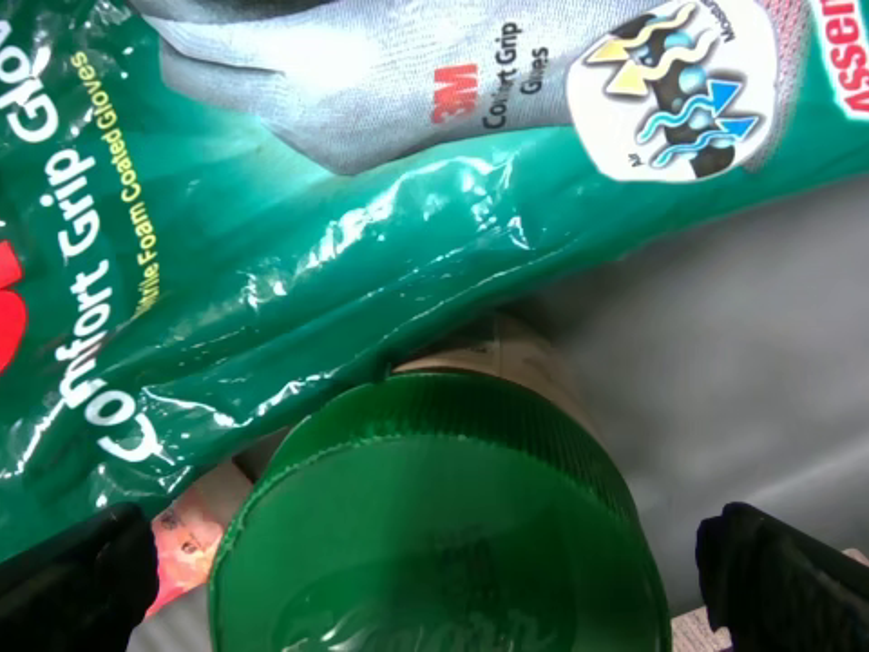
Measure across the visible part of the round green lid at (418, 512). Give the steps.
Actual span ≈ 5.3 cm
Edges: (241, 512), (634, 512)
Span in pixels = 634 − 241 = 393 px
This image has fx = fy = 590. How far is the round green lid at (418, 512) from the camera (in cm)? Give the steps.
Depth = focal length × actual span ÷ span in pixels = 590 × 5.3 ÷ 393 = 8.0 cm
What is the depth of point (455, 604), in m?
0.076
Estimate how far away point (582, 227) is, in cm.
9.6
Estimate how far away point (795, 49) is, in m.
0.089
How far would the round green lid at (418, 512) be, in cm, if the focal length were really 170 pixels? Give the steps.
Depth = focal length × actual span ÷ span in pixels = 170 × 5.3 ÷ 393 = 2.3 cm
